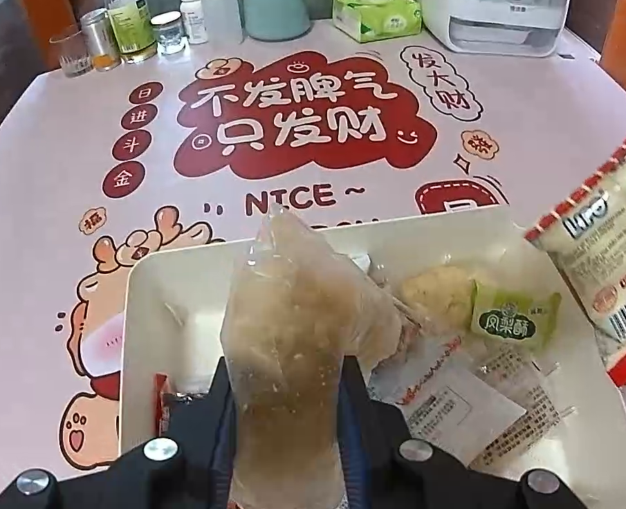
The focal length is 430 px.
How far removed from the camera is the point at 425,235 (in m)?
0.326

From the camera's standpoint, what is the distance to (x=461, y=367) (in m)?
0.255

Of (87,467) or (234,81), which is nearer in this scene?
(87,467)

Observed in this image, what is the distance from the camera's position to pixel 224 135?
511 mm

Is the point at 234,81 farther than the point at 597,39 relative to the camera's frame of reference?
No

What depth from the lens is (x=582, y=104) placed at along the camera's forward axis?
0.565 m

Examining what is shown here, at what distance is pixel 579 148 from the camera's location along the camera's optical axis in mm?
495

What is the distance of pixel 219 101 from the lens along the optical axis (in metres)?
0.562

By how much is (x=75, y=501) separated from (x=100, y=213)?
1.439 feet

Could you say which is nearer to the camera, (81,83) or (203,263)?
(203,263)

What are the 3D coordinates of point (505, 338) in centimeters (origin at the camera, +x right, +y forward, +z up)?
(14.8, 29.8, -6.3)

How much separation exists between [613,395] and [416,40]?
0.649 m

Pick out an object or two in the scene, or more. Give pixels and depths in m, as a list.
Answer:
- tray (609, 459): 0.216 m

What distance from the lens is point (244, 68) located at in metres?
0.616

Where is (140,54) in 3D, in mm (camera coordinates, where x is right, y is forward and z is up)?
(-303, 657, 362)

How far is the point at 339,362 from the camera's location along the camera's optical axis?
11.7cm

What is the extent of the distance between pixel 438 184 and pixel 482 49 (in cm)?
37.3

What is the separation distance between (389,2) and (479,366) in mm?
616
